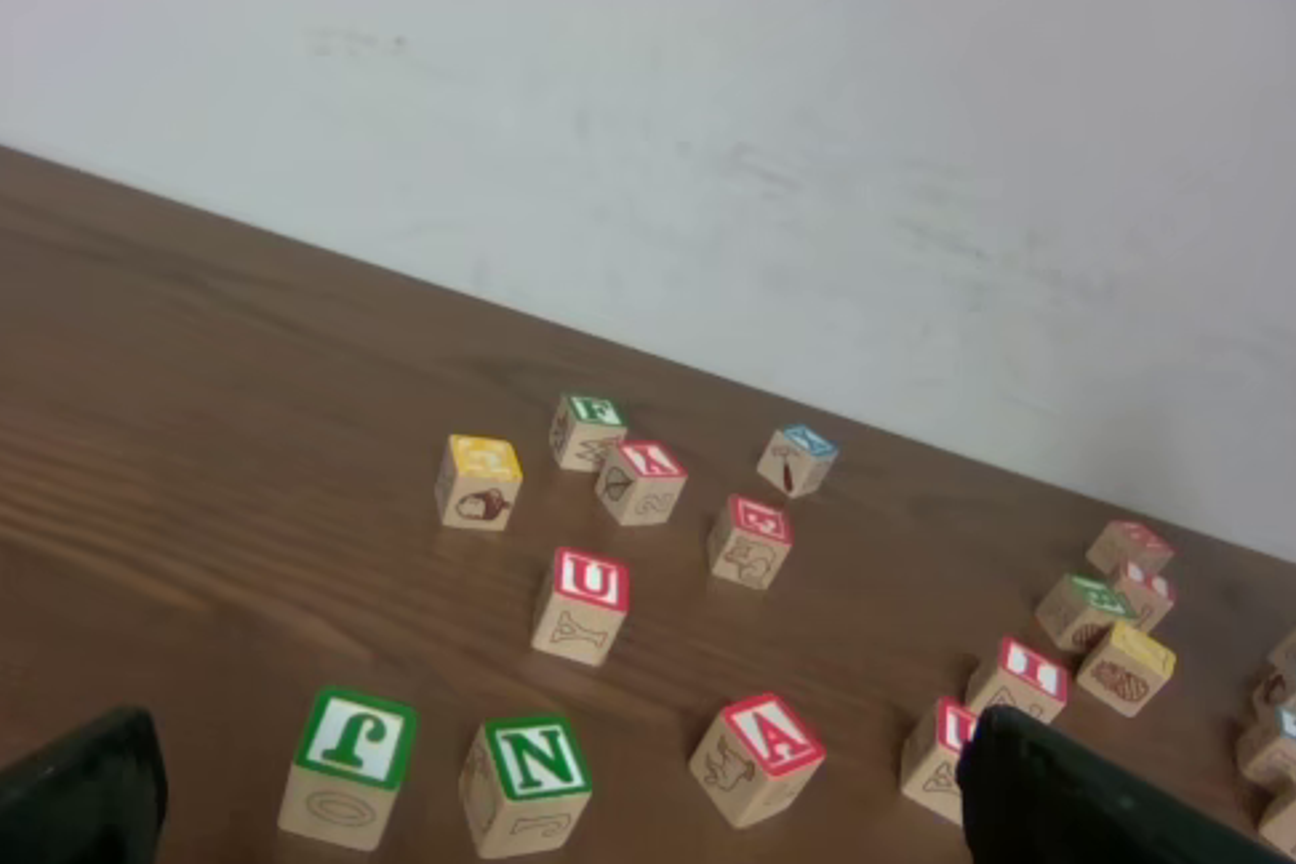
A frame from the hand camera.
the block seen at (356, 742) est. width (cm) = 3.0
the yellow-faced cube seen at (481, 476) grip opening (cm) = 3.6
the yellow-faced cube seen at (481, 476) depth (cm) = 38.4
the block seen at (356, 742) estimated length (cm) = 4.2
